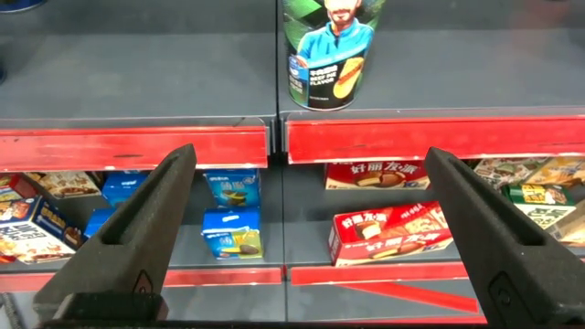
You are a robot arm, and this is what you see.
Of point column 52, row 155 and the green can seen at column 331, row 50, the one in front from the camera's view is the green can seen at column 331, row 50.
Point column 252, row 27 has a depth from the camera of 340 millimeters.
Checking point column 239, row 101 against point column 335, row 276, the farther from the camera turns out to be point column 335, row 276.
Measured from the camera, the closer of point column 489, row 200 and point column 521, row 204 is point column 489, row 200.
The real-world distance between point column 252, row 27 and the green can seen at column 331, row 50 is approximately 143 millimeters.
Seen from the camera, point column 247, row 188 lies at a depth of 612 millimeters.
